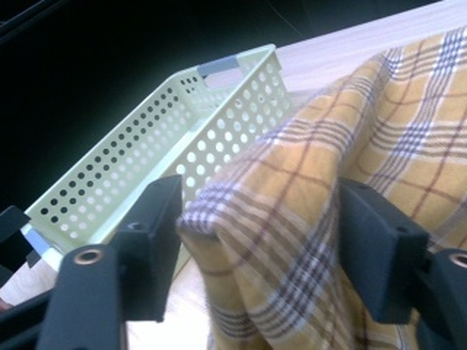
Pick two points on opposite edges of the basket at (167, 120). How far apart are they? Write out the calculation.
True size ≈ 29.3 cm
Edges: (44, 260), (275, 54)
Size in pixels = √((275 - 44)² + (260 - 54)²) = 310 px
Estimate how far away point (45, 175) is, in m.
0.99
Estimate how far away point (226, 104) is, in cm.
29.8
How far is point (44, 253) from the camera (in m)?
0.26
